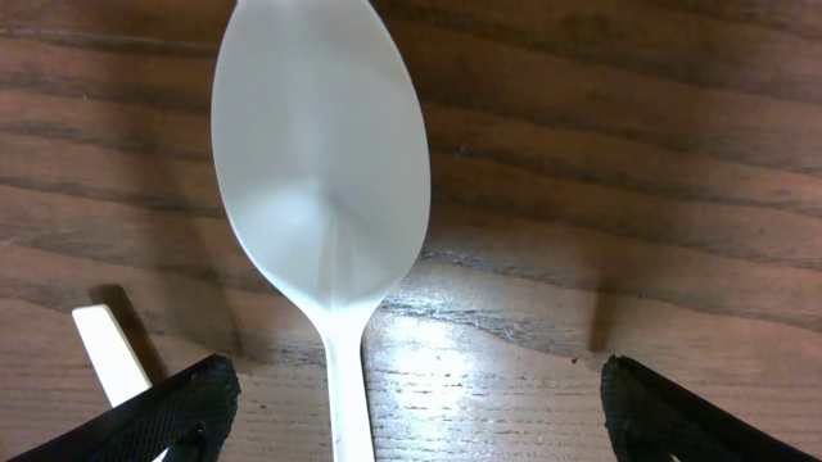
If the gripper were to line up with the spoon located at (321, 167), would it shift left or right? Left
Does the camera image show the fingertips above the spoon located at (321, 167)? No
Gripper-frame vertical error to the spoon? Up: 0.049 metres
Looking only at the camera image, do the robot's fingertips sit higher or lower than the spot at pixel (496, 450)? Higher
